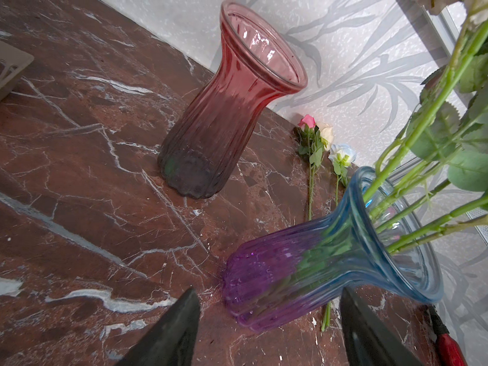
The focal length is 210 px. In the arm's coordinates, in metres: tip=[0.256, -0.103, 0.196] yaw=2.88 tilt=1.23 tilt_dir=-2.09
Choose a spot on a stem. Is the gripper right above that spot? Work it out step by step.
Stem: pixel (407, 240)
Going straight down, the gripper lands at: (157, 335)
Offset right in the image ≈ 0.119 m
Offset up in the image ≈ 0.048 m
Image right, in the arm's axes = (cos(yaw), sin(yaw)) = (cos(2.88), sin(2.88)) = (-0.966, 0.259)
Image up, in the arm's axes = (-sin(yaw), cos(yaw)) = (-0.259, -0.966)
Move = offset right × image right + offset up × image up = 0.119 × (-0.966, 0.259) + 0.048 × (-0.259, -0.966) = (-0.127, -0.016) m
Goal = tip + move = (0.256, -0.103) + (-0.127, -0.016) = (0.129, -0.119) m
Length of the move = √((-0.127)² + (-0.016)²) = 0.128 m
Lined up (within 0.02 m)? 0.128 ≥ 0.02, so no
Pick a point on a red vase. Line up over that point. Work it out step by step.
Red vase: pixel (261, 73)
Going straight down, the gripper lands at: (157, 335)
Offset right in the image ≈ -0.021 m (measured in the arm's xy plane; from this camera angle, the point appears right of the landing spot)
Offset up in the image ≈ 0.150 m
Image right, in the arm's axes = (cos(yaw), sin(yaw)) = (cos(2.88), sin(2.88)) = (-0.966, 0.259)
Image up, in the arm's axes = (-sin(yaw), cos(yaw)) = (-0.259, -0.966)
Move = offset right × image right + offset up × image up = -0.021 × (-0.966, 0.259) + 0.150 × (-0.259, -0.966) = (-0.019, -0.150) m
Goal = tip + move = (0.256, -0.103) + (-0.019, -0.150) = (0.237, -0.253) m
Length of the move = √((-0.019)² + (-0.150)²) = 0.151 m
Lined up to begin with (within 0.02 m)? 0.151 ≥ 0.02, so no
